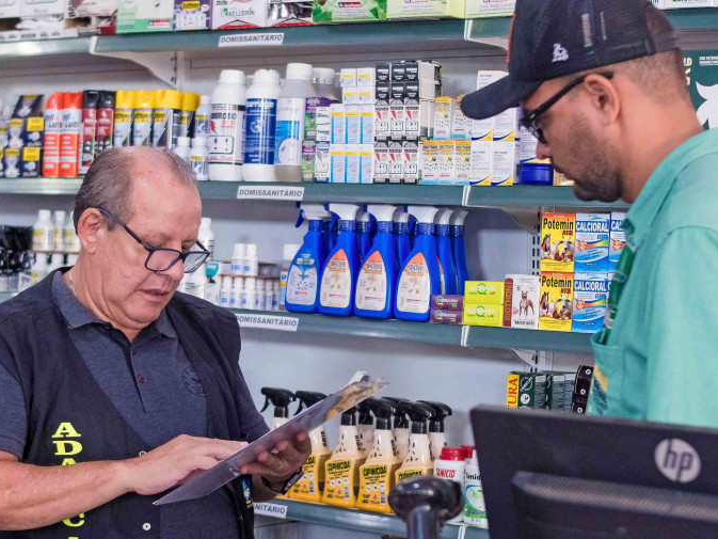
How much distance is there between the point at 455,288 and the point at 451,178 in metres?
0.37

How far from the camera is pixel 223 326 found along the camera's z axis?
234 centimetres

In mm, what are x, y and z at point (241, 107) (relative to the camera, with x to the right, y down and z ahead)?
(-387, -535, 3374)

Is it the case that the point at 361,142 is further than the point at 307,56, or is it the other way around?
the point at 307,56

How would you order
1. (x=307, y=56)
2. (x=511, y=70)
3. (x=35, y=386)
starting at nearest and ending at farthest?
(x=511, y=70) → (x=35, y=386) → (x=307, y=56)

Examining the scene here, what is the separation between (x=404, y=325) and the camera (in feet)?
10.1

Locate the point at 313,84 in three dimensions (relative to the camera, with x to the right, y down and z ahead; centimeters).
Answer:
(-15, -60, 330)

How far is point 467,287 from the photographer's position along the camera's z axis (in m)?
2.98

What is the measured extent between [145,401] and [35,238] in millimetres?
2016

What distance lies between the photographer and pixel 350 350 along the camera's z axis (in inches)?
146

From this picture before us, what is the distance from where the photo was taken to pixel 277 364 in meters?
3.86

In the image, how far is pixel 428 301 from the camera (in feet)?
10.1

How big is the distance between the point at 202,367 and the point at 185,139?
1491mm

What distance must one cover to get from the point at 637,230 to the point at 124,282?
1114 mm

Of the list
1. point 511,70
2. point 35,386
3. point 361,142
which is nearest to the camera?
point 511,70

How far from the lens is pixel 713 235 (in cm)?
110

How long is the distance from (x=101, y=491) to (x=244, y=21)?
1.91 metres

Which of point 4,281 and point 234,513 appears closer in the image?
point 234,513

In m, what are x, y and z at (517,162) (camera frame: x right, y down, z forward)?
(0.45, -0.31, 2.92)

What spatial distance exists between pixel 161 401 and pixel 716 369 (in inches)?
49.4

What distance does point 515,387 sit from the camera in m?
2.91

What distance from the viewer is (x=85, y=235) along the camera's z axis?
82.5 inches

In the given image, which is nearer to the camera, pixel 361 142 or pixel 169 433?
pixel 169 433
